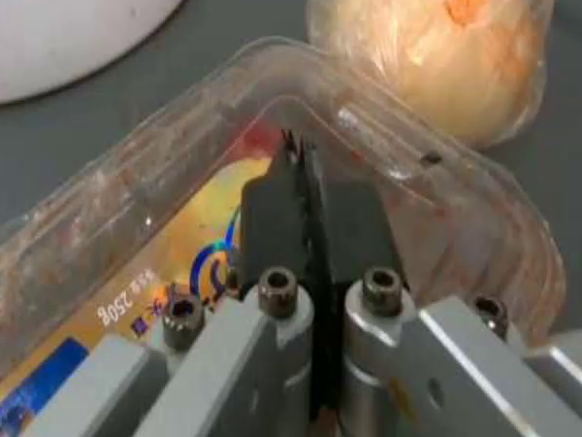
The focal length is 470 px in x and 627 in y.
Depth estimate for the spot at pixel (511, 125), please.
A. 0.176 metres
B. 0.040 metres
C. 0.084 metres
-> A. 0.176 metres
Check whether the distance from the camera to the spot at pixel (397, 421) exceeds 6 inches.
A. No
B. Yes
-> A. No
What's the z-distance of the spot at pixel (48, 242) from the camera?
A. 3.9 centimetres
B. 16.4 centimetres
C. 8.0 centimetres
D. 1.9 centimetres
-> B. 16.4 centimetres
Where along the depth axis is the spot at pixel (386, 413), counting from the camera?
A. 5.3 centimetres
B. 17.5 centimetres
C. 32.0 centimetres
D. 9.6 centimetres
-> D. 9.6 centimetres
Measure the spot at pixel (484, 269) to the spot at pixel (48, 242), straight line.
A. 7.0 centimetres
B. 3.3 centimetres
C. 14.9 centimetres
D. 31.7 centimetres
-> C. 14.9 centimetres
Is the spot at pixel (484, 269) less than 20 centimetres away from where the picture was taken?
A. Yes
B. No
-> A. Yes
